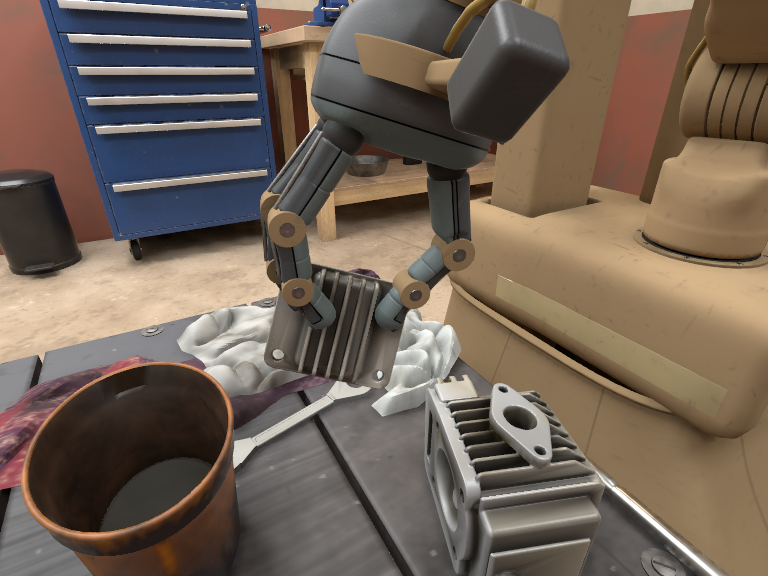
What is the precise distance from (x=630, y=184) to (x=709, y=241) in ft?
8.193

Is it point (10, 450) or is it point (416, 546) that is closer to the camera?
point (416, 546)

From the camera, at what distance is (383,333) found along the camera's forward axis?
0.224 meters

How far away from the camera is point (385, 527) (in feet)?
0.911

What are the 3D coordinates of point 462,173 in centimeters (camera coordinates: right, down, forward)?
(3.4, -5.0, 18.4)

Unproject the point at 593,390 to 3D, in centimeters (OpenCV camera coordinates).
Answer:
(23.5, 11.5, 46.8)

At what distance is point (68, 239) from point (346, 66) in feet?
6.769

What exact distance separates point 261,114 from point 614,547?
1853mm

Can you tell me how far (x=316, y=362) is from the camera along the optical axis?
210mm

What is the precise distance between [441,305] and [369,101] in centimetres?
133.0

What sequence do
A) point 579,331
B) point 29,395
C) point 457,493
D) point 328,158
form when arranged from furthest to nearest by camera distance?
point 579,331 → point 29,395 → point 457,493 → point 328,158

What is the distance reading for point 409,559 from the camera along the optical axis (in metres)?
0.258

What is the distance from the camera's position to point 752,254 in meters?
0.397

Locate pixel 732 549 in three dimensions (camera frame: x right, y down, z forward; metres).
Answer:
(0.350, 0.263, 0.420)

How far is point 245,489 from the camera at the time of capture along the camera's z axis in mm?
302

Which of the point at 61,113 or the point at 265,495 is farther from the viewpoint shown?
the point at 61,113

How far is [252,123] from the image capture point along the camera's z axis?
67.50 inches

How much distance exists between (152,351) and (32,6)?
198.1 centimetres

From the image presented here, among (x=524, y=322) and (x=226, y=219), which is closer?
(x=524, y=322)

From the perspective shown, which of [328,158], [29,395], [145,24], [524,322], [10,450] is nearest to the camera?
[328,158]

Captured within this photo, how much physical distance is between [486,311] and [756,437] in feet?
1.069

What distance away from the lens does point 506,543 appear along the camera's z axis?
20.4cm

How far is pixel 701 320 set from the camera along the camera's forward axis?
14.34 inches
